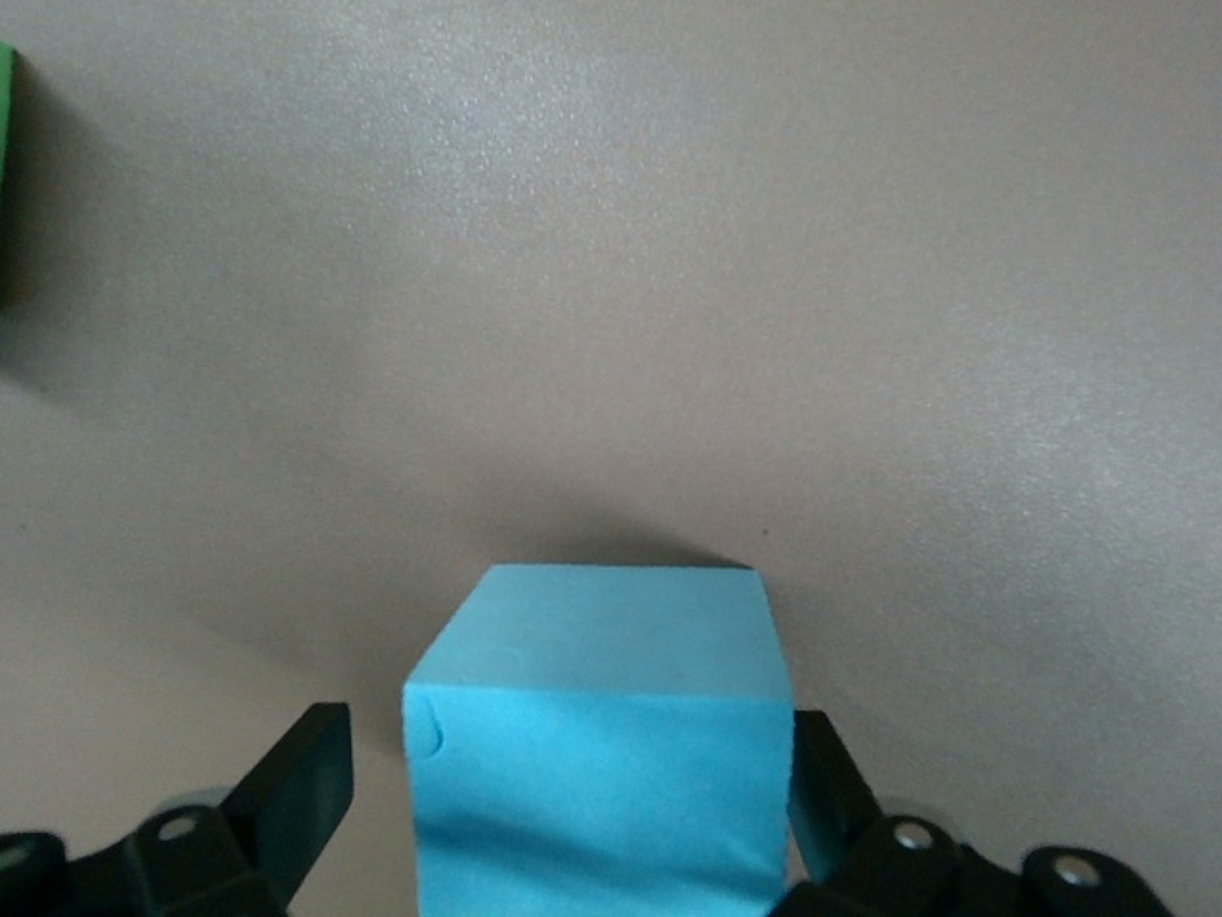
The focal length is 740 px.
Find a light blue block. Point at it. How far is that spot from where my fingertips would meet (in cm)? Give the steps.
Where the fingertips would meet: pixel (570, 746), depth ~ 16.4 cm
Light blue block: pixel (600, 711), depth ~ 11.4 cm
Ahead = object depth - fingertip depth = 11.4 - 16.4 = -5.0 cm
Right of the fingertips ~ 0.8 cm
Down from the fingertips ~ -2.4 cm
Total distance = sqrt(ahead**2 + right**2 + down**2) = sqrt((-5.0)**2 + 0.8**2 + (-2.4)**2) = 5.6 cm
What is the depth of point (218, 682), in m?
0.188
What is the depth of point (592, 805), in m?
0.117
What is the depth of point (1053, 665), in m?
0.168
